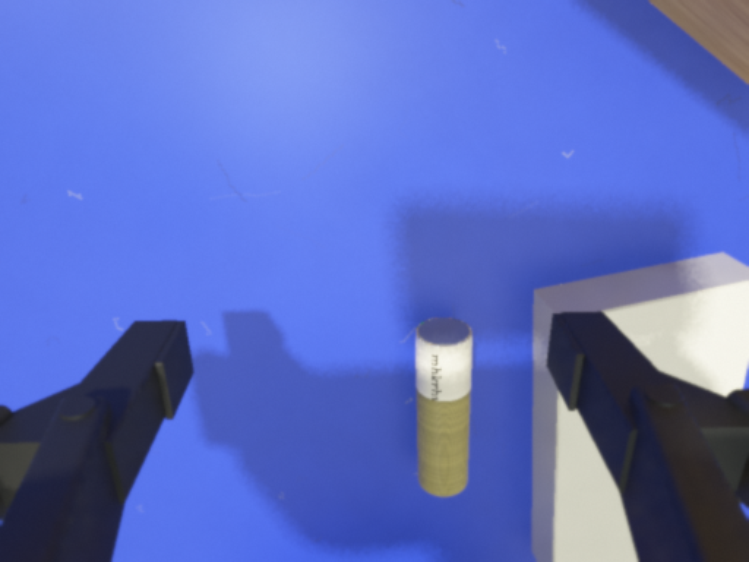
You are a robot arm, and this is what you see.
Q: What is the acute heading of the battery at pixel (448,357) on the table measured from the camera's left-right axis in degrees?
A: 87°
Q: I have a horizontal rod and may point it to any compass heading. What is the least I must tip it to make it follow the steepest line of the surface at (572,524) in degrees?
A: 0°
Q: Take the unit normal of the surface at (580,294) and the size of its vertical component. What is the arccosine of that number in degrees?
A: 90°
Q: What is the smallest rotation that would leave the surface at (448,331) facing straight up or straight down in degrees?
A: 90°
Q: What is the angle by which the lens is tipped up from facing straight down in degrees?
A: 29°
